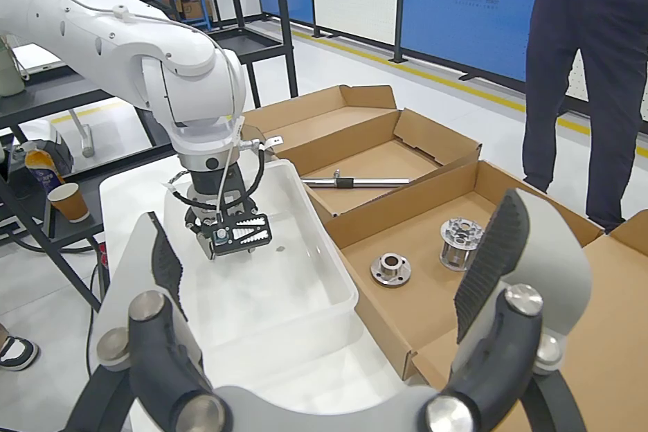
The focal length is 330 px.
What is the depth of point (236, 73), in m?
0.37
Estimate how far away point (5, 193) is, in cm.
71.9
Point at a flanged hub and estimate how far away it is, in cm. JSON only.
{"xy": [390, 268], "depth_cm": 45.5}
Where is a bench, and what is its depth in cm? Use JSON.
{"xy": [322, 360], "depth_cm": 36.8}
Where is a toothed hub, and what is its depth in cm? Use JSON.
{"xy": [460, 233], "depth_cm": 44.5}
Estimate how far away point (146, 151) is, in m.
1.11
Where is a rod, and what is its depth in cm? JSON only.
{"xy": [357, 182], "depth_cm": 62.5}
